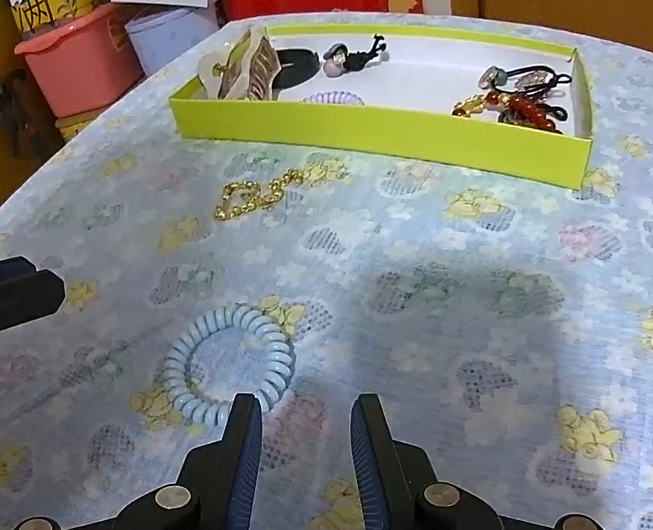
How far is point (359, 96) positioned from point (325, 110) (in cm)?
7.7

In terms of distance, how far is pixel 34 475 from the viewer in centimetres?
15.2

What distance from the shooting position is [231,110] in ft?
0.94

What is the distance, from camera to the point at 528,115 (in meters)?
0.26

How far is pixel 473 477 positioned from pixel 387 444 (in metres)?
0.07

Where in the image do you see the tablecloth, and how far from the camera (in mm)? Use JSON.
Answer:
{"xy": [604, 316], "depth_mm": 172}

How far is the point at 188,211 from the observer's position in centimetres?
25.9

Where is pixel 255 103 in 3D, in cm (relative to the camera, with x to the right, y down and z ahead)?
(-4.4, -10.3, 27.7)

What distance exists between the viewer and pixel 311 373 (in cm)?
17.5

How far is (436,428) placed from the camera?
15.2 cm

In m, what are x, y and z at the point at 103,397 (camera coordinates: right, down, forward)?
(-0.098, 0.057, 0.178)

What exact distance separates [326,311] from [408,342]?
0.125ft

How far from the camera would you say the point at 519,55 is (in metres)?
0.32

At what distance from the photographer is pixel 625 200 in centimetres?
21.9

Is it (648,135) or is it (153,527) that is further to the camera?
(648,135)

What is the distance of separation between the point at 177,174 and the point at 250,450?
0.23 meters

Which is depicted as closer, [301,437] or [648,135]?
[301,437]

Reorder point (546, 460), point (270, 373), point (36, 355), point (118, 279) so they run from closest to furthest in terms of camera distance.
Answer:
point (546, 460) < point (270, 373) < point (36, 355) < point (118, 279)
